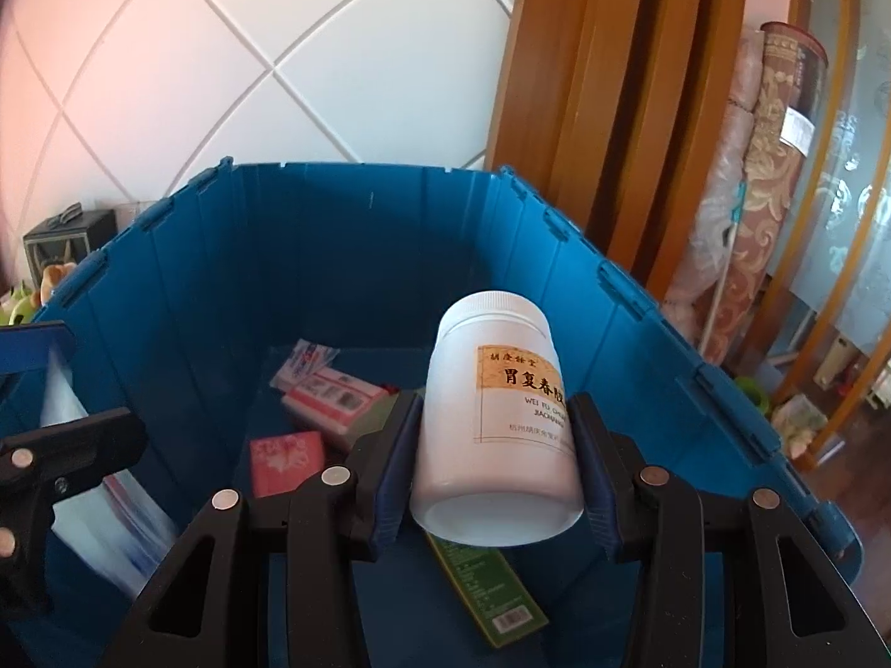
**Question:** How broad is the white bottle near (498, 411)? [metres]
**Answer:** Around 0.040 meters

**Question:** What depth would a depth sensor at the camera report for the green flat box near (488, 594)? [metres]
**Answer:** Around 0.261 meters

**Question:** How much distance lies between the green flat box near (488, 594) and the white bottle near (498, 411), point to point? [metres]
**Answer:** Around 0.280 meters

